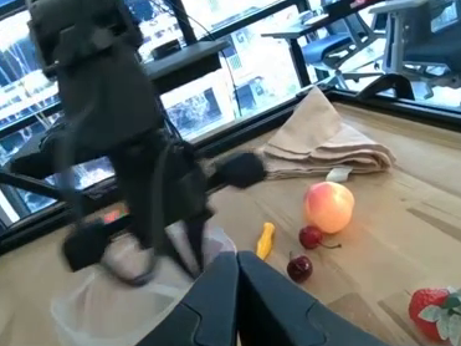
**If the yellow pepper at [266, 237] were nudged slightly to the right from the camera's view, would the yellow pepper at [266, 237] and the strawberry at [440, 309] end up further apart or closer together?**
Closer together

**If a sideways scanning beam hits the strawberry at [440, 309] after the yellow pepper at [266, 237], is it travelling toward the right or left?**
Right

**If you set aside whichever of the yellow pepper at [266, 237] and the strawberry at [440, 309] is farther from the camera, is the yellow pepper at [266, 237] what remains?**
No

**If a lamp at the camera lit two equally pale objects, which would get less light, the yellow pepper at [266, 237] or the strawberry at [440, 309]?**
The yellow pepper

